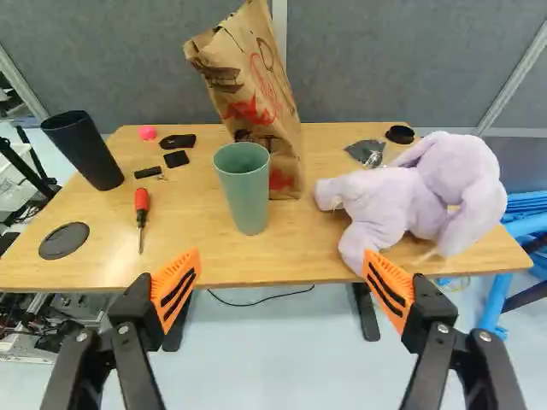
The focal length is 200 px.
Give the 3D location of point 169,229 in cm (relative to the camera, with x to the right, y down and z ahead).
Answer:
(-22.8, 3.4, 42.6)

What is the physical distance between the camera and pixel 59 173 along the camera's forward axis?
2.177 feet

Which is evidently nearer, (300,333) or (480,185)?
(480,185)

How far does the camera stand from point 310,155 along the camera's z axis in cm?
61.2

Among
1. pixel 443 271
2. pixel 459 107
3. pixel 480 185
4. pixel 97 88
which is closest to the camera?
pixel 480 185

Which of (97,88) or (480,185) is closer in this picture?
(480,185)

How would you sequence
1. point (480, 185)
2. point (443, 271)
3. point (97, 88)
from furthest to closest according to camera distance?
point (97, 88), point (443, 271), point (480, 185)

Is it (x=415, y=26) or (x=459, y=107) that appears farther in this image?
(x=459, y=107)

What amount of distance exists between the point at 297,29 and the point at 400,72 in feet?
1.23

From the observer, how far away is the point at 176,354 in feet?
2.74

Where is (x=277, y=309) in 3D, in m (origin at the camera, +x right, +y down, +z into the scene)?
(-0.011, 0.455, 0.964)

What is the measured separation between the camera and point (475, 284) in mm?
1052

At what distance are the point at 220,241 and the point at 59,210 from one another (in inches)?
15.76

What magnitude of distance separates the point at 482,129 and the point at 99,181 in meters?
1.39

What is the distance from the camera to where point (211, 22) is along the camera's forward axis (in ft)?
1.86

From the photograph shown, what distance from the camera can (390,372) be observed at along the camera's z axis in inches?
31.81

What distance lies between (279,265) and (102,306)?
93.7 cm

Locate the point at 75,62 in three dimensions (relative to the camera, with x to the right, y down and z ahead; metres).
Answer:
(-0.643, -0.476, 0.619)

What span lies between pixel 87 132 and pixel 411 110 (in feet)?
3.30

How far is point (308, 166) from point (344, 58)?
38.5 cm

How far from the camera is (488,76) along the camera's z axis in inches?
27.54

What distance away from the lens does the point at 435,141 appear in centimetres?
34.2

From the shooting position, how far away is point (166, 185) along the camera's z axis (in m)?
0.52
